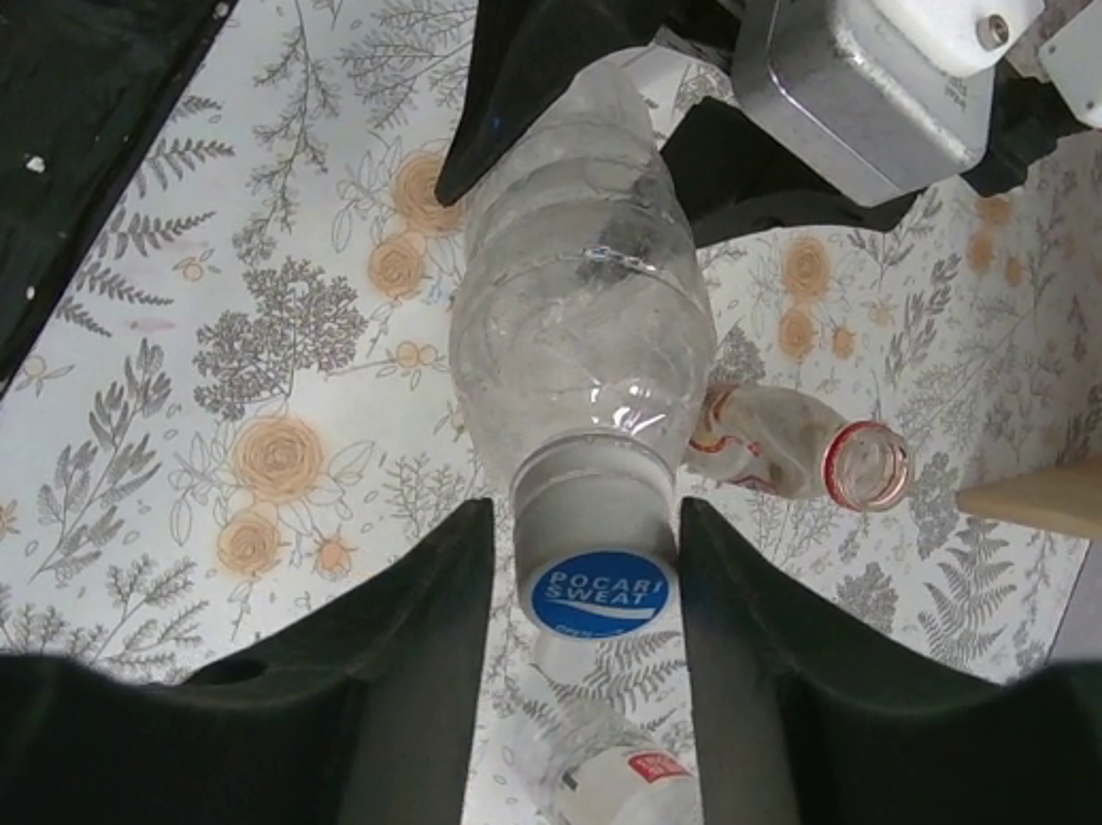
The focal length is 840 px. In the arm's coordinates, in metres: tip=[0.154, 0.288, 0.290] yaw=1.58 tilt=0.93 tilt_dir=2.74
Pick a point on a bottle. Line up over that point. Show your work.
Bottle: pixel (583, 326)
Spot straight below the gripper: (584, 518)
Error right in the image ~ 0.011 m
Error up in the image ~ 0.035 m
Image right, in the arm's axes = (cos(yaw), sin(yaw)) = (cos(1.58), sin(1.58)) = (-0.009, 1.000)
Image up, in the arm's axes = (-sin(yaw), cos(yaw)) = (-1.000, -0.009)
Move = error right * image right + error up * image up = 0.011 * (-0.009, 1.000) + 0.035 * (-1.000, -0.009) = (-0.035, 0.011) m
New position = tip + move = (0.154, 0.288) + (-0.035, 0.011) = (0.119, 0.299) m
Distance to move = sqrt((-0.035)**2 + 0.011**2) = 0.037 m
Lined up to begin with (within 0.02 m)? 0.037 >= 0.02, so no
